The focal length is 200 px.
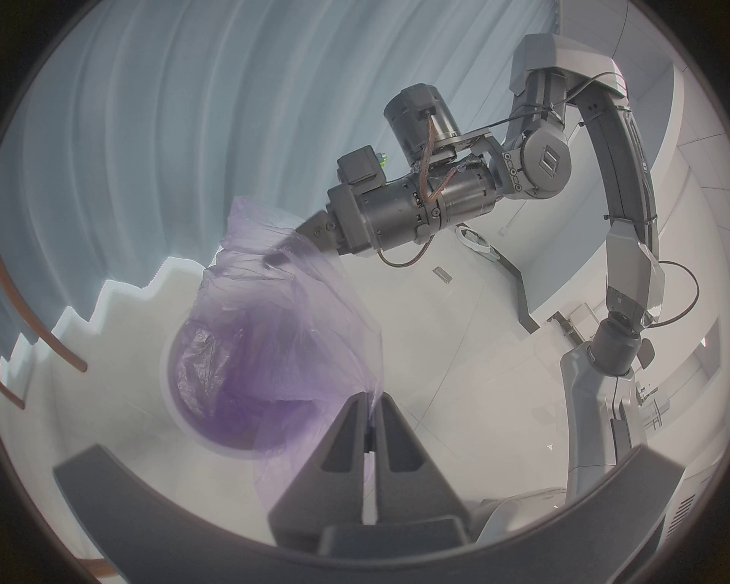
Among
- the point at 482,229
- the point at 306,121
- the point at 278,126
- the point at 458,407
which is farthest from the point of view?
the point at 482,229

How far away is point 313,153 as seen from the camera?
514 mm

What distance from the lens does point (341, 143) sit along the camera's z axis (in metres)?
0.545

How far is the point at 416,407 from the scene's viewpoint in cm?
49.2

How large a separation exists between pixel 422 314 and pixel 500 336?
21.79 inches

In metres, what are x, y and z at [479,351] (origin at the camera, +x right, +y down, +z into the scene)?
(0.500, 0.260, 0.774)

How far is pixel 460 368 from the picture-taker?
0.663 metres

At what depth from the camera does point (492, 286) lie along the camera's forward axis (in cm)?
134.2

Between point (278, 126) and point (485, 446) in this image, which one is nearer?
point (278, 126)

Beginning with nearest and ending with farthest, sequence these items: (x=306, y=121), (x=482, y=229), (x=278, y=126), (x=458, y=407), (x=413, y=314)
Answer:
(x=278, y=126)
(x=306, y=121)
(x=458, y=407)
(x=413, y=314)
(x=482, y=229)

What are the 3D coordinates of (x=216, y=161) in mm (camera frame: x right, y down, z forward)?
(-350, -309, 340)

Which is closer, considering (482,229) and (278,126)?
(278,126)

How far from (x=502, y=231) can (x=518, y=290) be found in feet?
2.317

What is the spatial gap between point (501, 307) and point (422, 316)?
2.657ft

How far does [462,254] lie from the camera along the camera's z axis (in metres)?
1.484

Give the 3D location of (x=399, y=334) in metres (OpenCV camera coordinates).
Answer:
(0.116, 0.140, 0.652)

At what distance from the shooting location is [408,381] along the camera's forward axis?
21.24 inches

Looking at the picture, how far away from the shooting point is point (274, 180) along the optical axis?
1.655ft

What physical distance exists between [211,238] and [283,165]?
0.993 feet

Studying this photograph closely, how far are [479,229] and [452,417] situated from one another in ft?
6.834

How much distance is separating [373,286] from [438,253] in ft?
2.426

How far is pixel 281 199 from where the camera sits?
1.975 feet

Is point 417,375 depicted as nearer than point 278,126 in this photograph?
No
